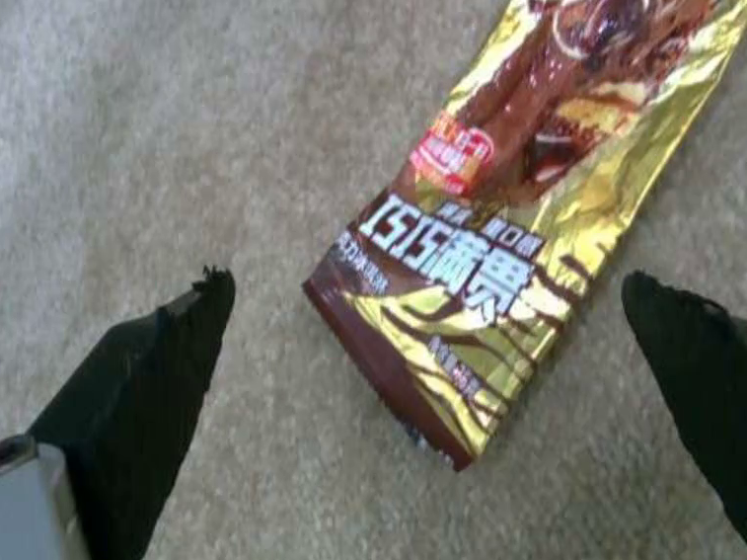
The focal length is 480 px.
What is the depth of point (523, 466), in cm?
14.3
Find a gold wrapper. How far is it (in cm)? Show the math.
Pixel: (540, 190)
Edges: (454, 86), (639, 209)
Apparent span = sqrt((639 - 454)**2 + (209 - 86)**2) = 222 px
Real span ~ 7.3 cm
Depth = focal length * real span / apparent span = 480 * 7.3 / 222 = 15.8 cm
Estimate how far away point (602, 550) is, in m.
0.132
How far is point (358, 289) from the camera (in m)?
0.161
